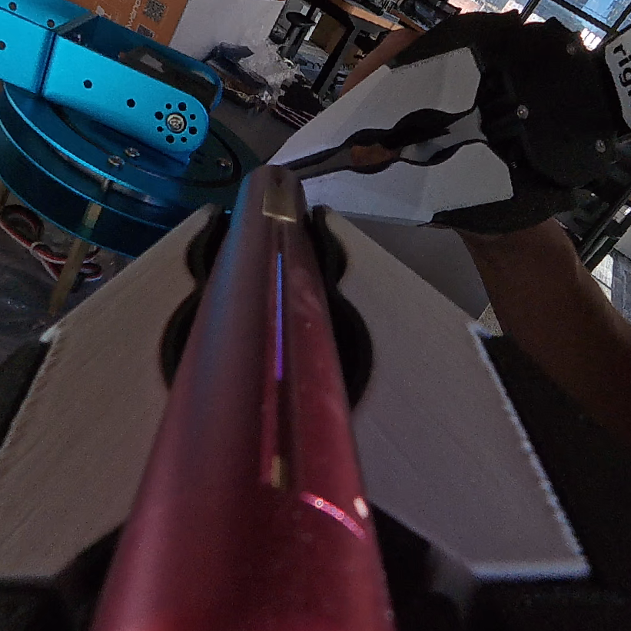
Operator: Along the viewing direction, how far away is the spot at pixel (228, 516)? Tell me briefly.
Robot: Depth: 0.052 m.
Operator: Along the viewing direction, how far away is the spot at pixel (171, 144)? Tell me briefly.
Robot: Depth: 0.238 m.
Operator: Along the viewing direction, how far away is the spot at pixel (63, 329)? Tell me briefly.
Robot: Depth: 0.093 m.
Operator: Along the viewing direction, how far away is the spot at pixel (152, 114)? Tell me briefly.
Robot: Depth: 0.231 m.
Operator: Along the viewing direction, how far away is the spot at pixel (111, 425)? Tell me briefly.
Robot: Depth: 0.078 m.
Operator: Along the viewing direction, how far away is the spot at pixel (290, 280)? Tell me briefly.
Robot: Depth: 0.092 m.
Operator: What depth would a depth sensor at the camera report for the spot at pixel (493, 129)? Tell me briefly.
Robot: 0.261 m from the camera.
Operator: how far away is the spot at pixel (228, 516) from the spot at pixel (171, 144)
Tell me briefly.
Robot: Around 0.211 m.
